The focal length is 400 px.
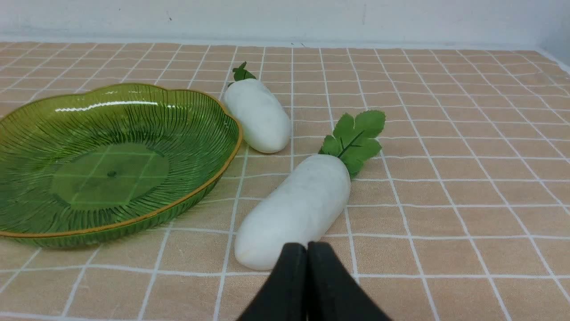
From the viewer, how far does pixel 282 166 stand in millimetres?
414

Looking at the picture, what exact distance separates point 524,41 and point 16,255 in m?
0.798

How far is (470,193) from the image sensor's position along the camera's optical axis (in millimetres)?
383

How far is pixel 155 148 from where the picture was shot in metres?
0.433

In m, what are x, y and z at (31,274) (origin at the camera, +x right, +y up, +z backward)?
(-0.188, -0.077, -0.291)

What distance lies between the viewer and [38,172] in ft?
1.275

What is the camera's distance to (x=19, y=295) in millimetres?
276

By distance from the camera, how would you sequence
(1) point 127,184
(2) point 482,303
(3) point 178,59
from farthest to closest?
(3) point 178,59 → (1) point 127,184 → (2) point 482,303

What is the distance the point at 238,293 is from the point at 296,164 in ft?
0.540

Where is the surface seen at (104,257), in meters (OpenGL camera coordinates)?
(-0.143, -0.068, -0.308)

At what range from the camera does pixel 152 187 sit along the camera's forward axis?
38.1cm

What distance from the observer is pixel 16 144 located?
0.395m

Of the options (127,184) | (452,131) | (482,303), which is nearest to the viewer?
(482,303)

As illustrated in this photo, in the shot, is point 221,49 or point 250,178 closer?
point 250,178

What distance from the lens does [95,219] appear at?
13.49 inches

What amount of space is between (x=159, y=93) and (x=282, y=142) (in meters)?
0.155

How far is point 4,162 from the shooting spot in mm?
377

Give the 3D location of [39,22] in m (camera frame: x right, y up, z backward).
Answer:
(-0.467, 0.266, -0.743)

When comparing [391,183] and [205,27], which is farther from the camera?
[205,27]

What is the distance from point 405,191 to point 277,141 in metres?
0.136

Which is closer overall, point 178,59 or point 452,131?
point 452,131

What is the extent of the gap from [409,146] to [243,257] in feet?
0.832

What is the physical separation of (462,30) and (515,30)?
89 mm
